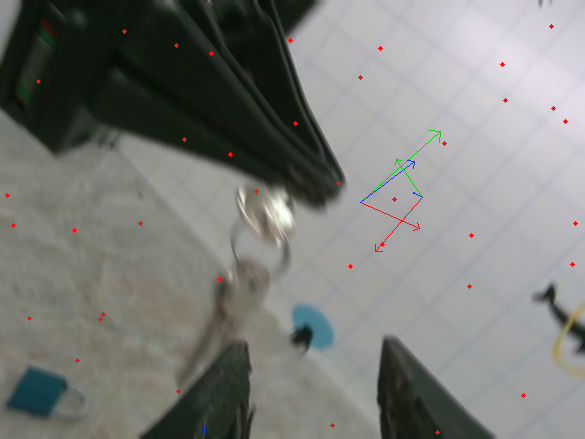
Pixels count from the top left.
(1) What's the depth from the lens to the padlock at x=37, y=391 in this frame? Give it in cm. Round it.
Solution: 35
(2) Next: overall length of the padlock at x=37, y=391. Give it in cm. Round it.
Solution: 6
